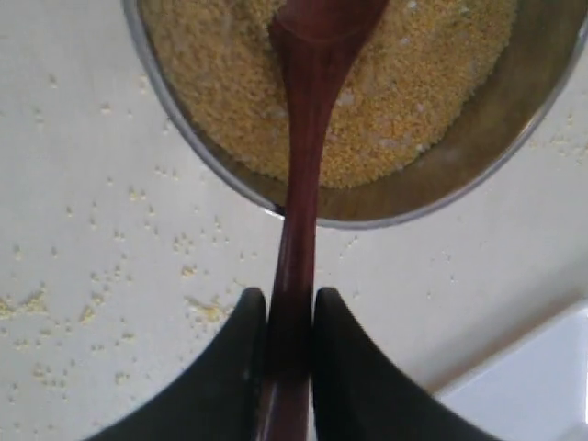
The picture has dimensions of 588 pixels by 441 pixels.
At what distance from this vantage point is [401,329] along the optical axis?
0.851ft

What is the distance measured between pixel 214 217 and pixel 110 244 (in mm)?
41

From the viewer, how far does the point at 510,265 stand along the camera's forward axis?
27.5 centimetres

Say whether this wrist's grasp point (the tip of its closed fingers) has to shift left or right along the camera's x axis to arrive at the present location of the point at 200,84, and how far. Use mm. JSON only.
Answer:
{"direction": "left", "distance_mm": 23}

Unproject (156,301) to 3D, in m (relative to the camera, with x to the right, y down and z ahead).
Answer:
(-0.058, 0.043, 0.194)

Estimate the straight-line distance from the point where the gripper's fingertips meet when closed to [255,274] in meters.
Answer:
0.09

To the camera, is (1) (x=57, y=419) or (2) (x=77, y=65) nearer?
(2) (x=77, y=65)

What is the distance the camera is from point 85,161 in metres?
0.16

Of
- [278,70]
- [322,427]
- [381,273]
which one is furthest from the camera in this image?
[381,273]

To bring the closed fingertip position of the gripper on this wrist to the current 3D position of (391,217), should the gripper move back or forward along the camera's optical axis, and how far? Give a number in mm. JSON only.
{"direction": "forward", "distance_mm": 19}

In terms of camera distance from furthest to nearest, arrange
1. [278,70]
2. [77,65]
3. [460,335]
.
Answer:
1. [460,335]
2. [77,65]
3. [278,70]

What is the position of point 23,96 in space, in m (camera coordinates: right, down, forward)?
(-0.086, -0.033, 0.146)

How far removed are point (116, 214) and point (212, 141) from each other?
7.0 centimetres

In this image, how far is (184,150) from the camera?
0.567ft

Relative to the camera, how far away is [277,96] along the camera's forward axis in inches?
5.06

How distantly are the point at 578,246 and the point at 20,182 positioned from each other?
312 millimetres

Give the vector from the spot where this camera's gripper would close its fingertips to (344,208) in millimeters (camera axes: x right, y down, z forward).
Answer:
(16, -29, 18)

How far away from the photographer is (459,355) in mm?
288

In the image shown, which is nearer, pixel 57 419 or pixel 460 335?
pixel 57 419

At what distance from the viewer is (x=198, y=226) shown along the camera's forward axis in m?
0.19

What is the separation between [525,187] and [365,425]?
230mm

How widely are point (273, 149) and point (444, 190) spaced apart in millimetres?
57

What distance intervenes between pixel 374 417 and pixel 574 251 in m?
0.29

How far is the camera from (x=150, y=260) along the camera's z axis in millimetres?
185

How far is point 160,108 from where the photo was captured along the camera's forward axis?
164 millimetres

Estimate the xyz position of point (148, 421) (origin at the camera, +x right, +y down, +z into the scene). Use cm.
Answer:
(-2.0, 3.0, 6.2)
